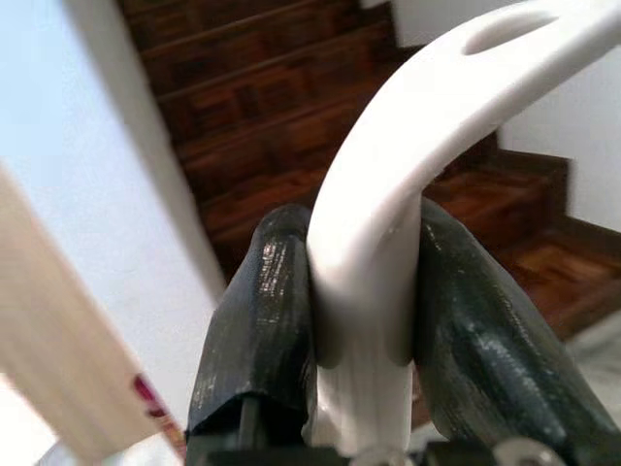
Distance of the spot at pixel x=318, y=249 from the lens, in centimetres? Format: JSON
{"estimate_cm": 6.6}
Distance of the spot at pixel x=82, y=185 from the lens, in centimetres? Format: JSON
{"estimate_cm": 46.5}
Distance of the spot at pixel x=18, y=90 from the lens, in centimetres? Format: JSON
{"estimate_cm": 41.6}
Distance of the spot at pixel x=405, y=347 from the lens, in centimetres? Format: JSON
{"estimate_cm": 7.4}
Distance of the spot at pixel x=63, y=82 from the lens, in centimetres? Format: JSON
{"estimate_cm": 42.5}
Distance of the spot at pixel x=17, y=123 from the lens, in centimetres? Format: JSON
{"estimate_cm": 42.5}
